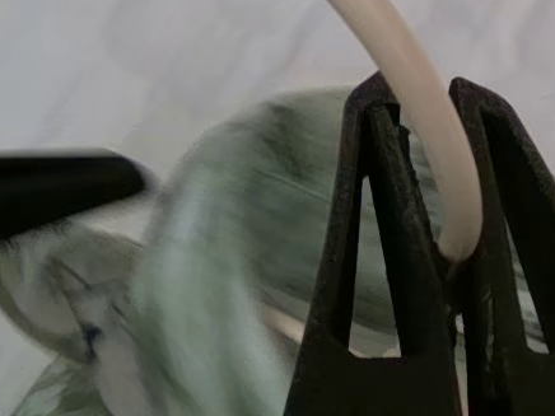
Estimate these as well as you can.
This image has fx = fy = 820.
- depth of the surface at (173, 121): 518mm
- the surface at (526, 78) vs the surface at (98, 80) farther: the surface at (98, 80)
- which farther the surface at (15, 98) or the surface at (541, 1): the surface at (15, 98)
- 3D distance between the surface at (98, 80) and the surface at (476, 40): 251mm
